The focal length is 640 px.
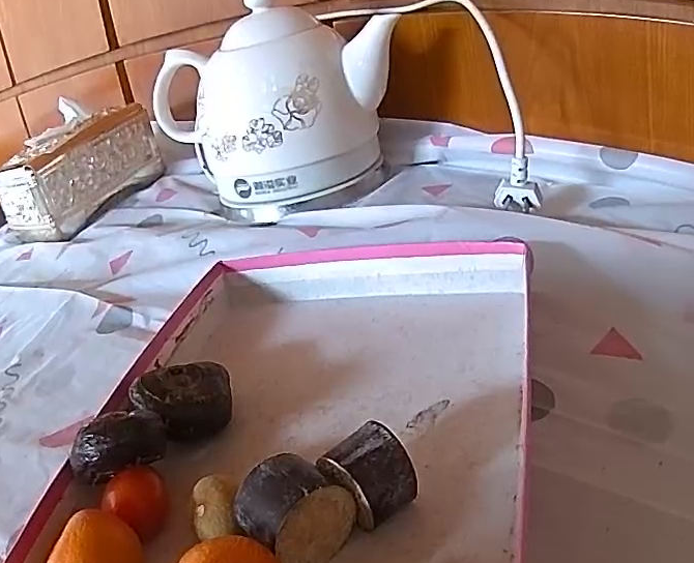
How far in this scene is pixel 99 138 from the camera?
65.7 centimetres

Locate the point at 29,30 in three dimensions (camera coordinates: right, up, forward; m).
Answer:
(-0.535, 0.460, 0.933)

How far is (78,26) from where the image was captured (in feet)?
2.782

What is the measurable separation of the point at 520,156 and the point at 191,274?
24.0cm

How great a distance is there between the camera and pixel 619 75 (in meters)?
0.456

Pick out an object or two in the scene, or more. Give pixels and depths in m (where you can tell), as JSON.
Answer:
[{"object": "pink tray", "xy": [516, 464]}, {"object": "small red tomato", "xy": [136, 500], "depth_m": 0.228}]

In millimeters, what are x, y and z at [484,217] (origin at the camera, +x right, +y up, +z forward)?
(82, 41, 387)

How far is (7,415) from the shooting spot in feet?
1.167

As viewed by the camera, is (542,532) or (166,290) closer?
(542,532)

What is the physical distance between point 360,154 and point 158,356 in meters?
0.272

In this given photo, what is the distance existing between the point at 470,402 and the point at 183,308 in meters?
0.169

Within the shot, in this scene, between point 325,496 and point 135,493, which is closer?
point 325,496

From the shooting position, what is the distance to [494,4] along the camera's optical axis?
1.635 feet

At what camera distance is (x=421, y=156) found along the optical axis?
22.31 inches

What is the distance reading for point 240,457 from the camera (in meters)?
0.268

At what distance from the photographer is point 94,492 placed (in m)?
0.252

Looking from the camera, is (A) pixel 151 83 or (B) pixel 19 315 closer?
(B) pixel 19 315

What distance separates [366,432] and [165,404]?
9.9cm
